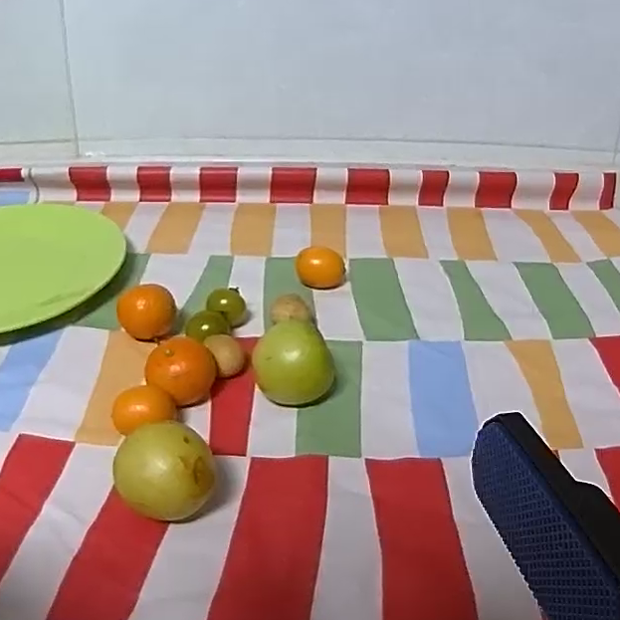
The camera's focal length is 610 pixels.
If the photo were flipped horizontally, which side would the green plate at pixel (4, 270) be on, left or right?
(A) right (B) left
A
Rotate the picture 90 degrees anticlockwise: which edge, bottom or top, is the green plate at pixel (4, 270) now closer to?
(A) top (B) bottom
B
